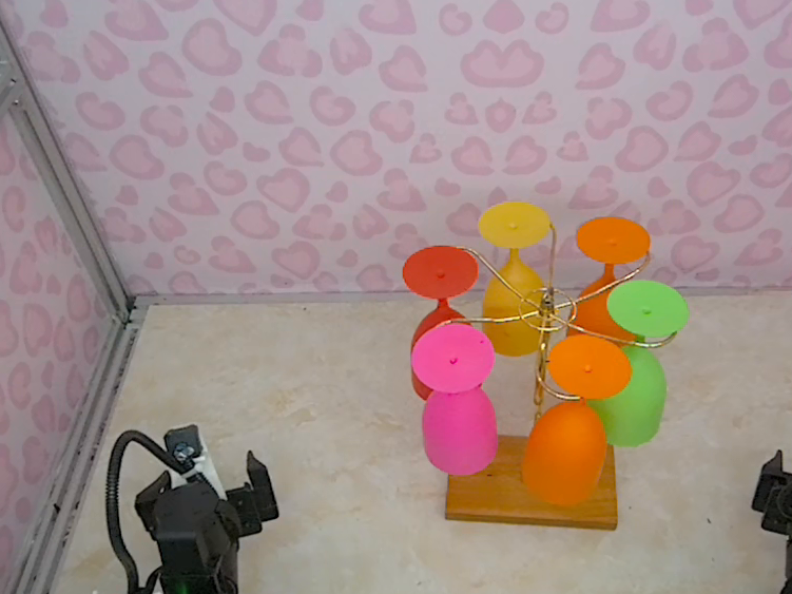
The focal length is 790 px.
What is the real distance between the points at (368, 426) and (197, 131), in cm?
45.2
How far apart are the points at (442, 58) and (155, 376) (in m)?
0.602
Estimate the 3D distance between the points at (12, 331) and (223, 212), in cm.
32.0
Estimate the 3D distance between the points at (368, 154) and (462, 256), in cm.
35.2
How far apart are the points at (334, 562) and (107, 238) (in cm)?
60.8
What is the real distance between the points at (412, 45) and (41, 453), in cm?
72.2
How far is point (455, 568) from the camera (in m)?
0.949
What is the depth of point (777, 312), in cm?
121.5
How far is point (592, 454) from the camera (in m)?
0.785
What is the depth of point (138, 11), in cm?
92.1
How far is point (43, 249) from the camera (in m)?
1.066
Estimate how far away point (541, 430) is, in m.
0.784
